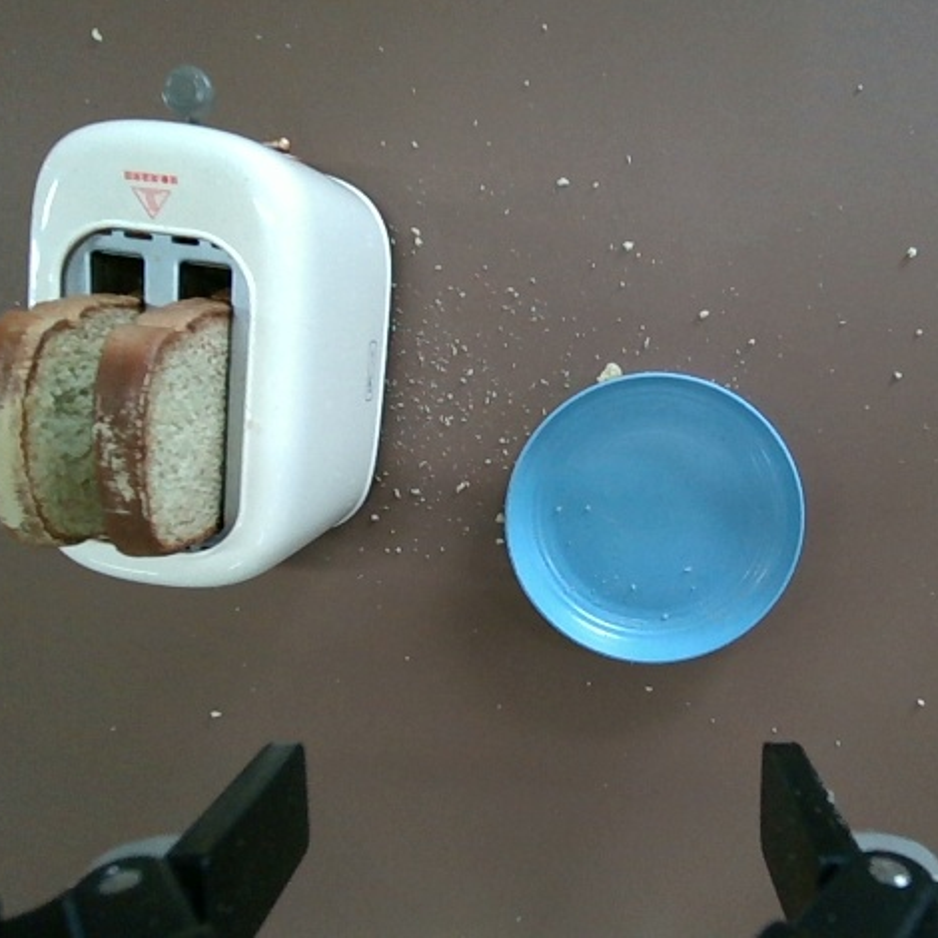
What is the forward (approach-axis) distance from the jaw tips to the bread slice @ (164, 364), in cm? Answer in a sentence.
For the fingertips to be even with the bread slice @ (164, 364), the arm must advance 15.0 centimeters.
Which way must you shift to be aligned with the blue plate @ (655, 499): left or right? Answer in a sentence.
The side of the gripper that the blue plate @ (655, 499) is on is the right.
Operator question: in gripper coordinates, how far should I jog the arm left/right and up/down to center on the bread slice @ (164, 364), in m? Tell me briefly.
It's 0.158 meters to the left and 0.091 meters up.
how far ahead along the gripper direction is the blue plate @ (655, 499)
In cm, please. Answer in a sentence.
For the fingertips to be even with the blue plate @ (655, 499), the arm must advance 36.5 centimeters.
